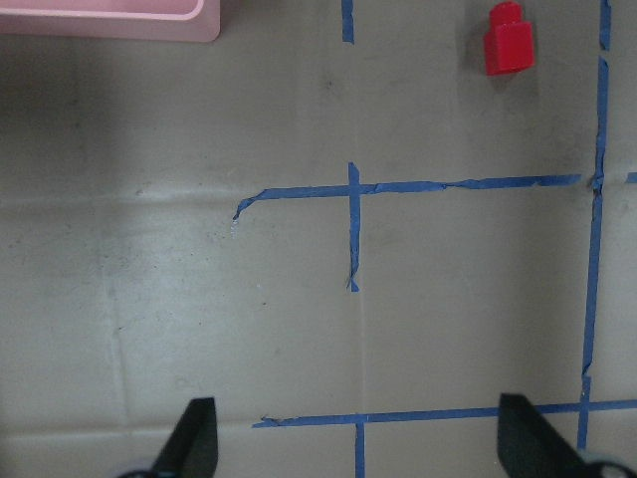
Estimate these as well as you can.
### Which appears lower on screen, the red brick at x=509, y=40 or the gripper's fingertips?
The gripper's fingertips

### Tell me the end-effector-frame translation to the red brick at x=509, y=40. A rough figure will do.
Right by 15 centimetres, up by 20 centimetres, forward by 26 centimetres

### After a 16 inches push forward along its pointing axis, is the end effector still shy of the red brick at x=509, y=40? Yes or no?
No

